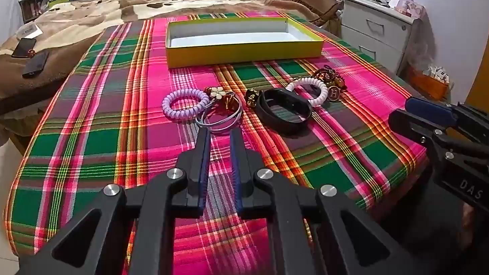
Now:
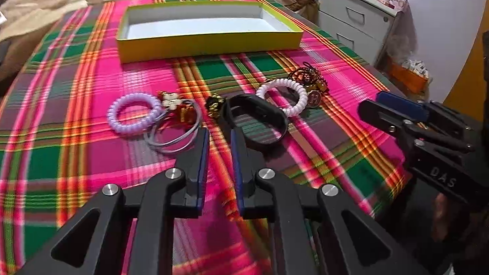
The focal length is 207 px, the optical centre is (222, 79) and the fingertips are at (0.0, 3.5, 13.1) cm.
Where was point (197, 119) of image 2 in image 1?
[239, 107]
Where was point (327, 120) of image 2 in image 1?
[345, 110]
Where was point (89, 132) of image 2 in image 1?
[145, 118]
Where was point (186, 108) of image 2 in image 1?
[229, 98]
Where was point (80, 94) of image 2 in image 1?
[134, 91]
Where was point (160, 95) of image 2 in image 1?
[207, 90]
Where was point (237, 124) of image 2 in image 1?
[272, 111]
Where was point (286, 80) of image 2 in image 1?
[309, 79]
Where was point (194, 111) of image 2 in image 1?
[236, 101]
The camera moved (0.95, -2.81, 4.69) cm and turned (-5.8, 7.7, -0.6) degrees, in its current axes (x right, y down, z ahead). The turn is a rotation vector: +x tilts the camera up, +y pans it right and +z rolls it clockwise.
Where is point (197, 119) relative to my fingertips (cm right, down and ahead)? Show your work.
In image 1: (239, 107)
Lens distortion: small
With the camera's turn undone = (239, 107) rotated by (5.8, -7.7, 0.6) degrees = (211, 86)
Parallax in y = 86 - 119 = -33 px
Pixels from centre = 86 - 79 = 7 px
Depth = (focal length * move down - pixels from centre * move ahead) / parallax = (207 * (-2.81) - 7 * 4.69) / (-33) = (-581.67 - 32.83) / (-33) = -614.5 / (-33) = 18.6 cm
Right of the camera = (x - centre x) * depth / focal length = (197 - 222) * 18.6 / 207 = -2.2 cm
Down from the camera = (y - centre y) * depth / focal length = (119 - 79) * 18.6 / 207 = 3.6 cm
From the fingertips = (right, down, depth) - fingertips = (-2.2, 3.6, 18.6) - (0.0, 3.5, 13.1) = (-2.2, 0.1, 5.5) cm
Would the fingertips close on that exact spot? no
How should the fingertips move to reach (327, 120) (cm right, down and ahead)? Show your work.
In image 1: (345, 110)
Lens distortion: large, but it mostly cancels out here
With the camera's turn undone = (345, 110) rotated by (5.8, -7.7, 0.6) degrees = (309, 89)
Parallax in y = 89 - 120 = -31 px
Pixels from centre = 89 - 79 = 10 px
Depth = (focal length * move down - pixels from centre * move ahead) / parallax = (207 * (-2.81) - 10 * 4.69) / (-31) = (-581.67 - 46.9) / (-31) = -628.57 / (-31) = 20.3 cm
Right of the camera ~ 11.6 cm
Down from the camera ~ 4.5 cm
From the fingertips = (right, down, depth) - fingertips = (11.6, 4.5, 20.3) - (0.0, 3.5, 13.1) = (11.6, 1.0, 7.2) cm
Would the fingertips close on that exact spot? no
